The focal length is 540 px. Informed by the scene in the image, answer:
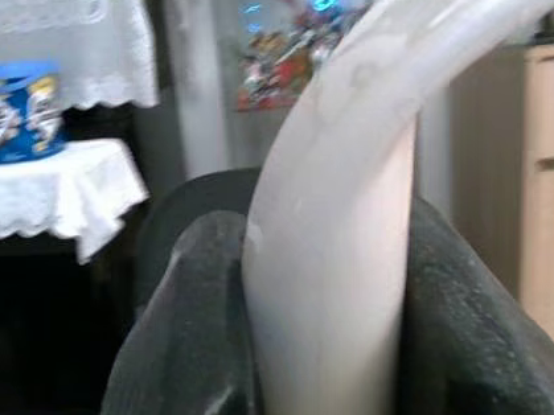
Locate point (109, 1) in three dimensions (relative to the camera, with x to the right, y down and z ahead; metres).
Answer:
(-0.333, -0.404, 1.044)

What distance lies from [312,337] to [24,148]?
3.303 ft

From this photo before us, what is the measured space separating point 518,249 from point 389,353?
94.9 cm

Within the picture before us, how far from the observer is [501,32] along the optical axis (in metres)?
0.07

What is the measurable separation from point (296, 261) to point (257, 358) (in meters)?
0.01

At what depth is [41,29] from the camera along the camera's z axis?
106.9 centimetres

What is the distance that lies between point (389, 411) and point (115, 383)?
3.6 centimetres

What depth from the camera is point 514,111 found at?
0.92m

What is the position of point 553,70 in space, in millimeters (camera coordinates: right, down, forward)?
(427, -211, 870)

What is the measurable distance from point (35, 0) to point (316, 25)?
2.116 feet

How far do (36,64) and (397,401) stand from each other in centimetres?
101.9

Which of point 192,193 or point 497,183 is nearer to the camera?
point 192,193

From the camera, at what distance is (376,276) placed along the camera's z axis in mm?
63

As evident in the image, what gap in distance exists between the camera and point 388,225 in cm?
6.2

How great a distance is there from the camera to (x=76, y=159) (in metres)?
0.94

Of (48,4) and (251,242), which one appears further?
(48,4)

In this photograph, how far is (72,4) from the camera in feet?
3.44

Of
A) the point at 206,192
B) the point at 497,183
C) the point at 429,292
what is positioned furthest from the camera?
the point at 497,183

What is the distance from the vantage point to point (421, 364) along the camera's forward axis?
63mm

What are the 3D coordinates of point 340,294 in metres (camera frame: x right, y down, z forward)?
(0.007, 0.010, 0.062)

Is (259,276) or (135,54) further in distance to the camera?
(135,54)

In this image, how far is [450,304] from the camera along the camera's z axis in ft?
0.20

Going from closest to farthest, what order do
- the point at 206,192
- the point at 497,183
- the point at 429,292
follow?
the point at 429,292 < the point at 206,192 < the point at 497,183
